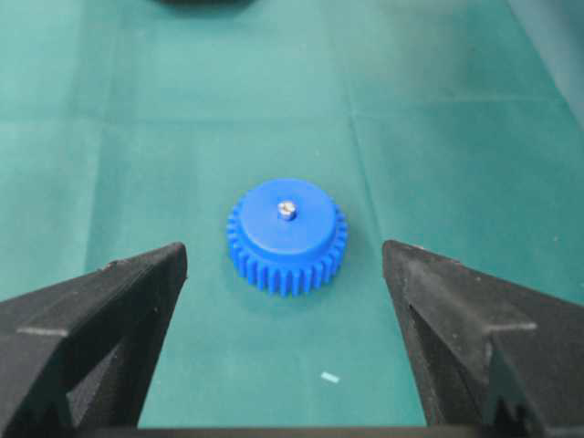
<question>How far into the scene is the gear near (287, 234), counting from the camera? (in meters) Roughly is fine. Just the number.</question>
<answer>0.42</answer>
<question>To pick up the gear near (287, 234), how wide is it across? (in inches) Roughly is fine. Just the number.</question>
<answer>3</answer>
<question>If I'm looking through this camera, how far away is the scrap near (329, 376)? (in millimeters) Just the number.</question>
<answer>400</answer>
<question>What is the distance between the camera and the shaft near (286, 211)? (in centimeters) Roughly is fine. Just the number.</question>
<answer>43</answer>
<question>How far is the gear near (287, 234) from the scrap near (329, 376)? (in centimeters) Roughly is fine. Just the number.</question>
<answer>10</answer>
